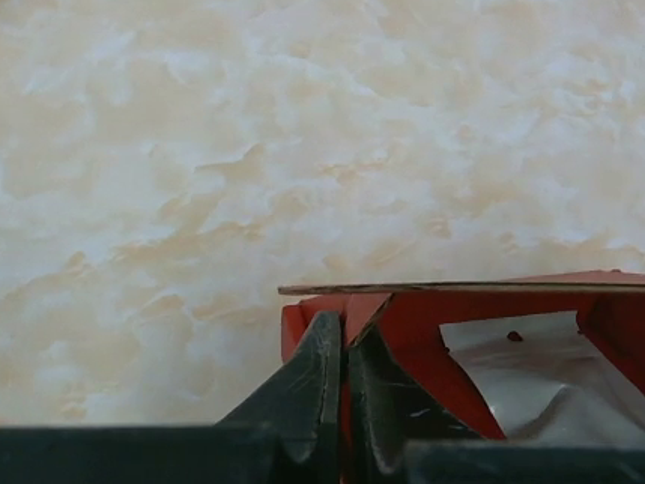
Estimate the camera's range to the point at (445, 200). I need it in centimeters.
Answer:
The camera is 24.3 centimeters from the point at (445, 200).
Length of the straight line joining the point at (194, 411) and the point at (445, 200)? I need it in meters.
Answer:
Roughly 0.128 meters in a straight line.
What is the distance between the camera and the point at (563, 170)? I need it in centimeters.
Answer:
25.6 centimeters, roughly.
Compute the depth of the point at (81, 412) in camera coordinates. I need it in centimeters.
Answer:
Roughly 19.3 centimeters from the viewpoint.
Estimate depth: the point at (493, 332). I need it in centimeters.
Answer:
21.1 centimeters.
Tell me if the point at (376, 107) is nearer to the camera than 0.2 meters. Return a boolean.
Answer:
False
